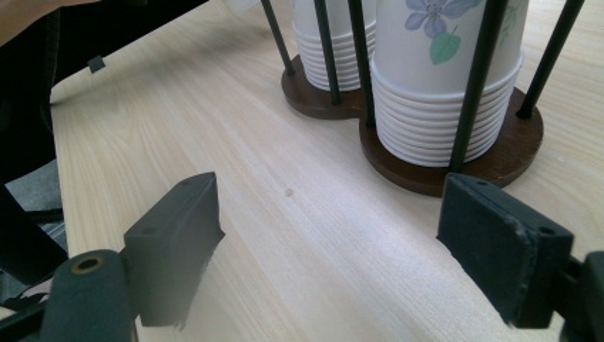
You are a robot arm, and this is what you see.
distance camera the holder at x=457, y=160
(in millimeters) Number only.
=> 158
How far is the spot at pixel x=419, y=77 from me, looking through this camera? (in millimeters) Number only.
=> 139
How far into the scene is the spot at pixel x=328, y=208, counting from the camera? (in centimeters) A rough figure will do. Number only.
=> 19
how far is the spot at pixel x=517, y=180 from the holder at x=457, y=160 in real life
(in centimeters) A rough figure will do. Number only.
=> 5
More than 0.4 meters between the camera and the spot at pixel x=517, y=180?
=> nope
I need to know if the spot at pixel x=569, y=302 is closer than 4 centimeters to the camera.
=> nope
